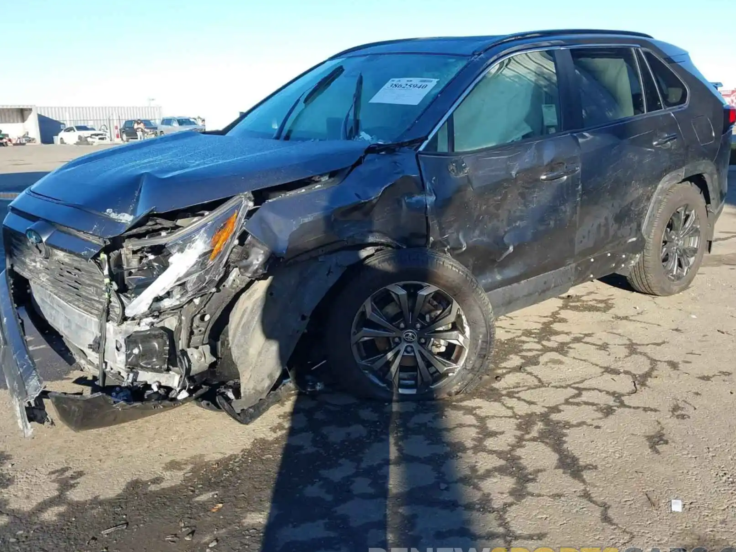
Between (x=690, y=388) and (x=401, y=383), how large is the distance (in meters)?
1.68

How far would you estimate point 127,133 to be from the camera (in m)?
45.8

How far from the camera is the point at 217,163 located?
3.44 metres

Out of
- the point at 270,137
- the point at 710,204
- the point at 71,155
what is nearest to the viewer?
the point at 270,137

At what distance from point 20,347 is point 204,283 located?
1102 millimetres

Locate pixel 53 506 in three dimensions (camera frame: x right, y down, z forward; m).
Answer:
(-1.37, 1.01, 3.06)

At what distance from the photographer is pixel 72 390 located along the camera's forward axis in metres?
4.19

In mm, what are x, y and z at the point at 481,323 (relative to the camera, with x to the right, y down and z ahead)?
(625, 261, 3791)

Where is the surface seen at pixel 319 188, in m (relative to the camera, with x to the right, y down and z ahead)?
(-0.24, -0.44, 3.47)

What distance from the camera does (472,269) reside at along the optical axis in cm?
399

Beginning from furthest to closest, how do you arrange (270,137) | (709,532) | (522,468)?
(270,137)
(522,468)
(709,532)

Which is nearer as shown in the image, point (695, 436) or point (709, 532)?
point (709, 532)

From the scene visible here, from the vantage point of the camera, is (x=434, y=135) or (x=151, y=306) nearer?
(x=151, y=306)

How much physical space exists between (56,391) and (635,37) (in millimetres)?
4634

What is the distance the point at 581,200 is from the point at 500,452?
6.11ft

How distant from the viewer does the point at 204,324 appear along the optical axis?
127 inches

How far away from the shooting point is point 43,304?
378cm

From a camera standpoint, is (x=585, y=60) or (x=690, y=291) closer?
(x=585, y=60)

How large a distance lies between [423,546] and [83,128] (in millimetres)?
52877

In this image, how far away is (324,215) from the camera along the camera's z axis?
11.2 ft

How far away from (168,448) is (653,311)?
3.73m

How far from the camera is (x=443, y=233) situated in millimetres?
3829

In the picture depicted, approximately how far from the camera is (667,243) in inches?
210
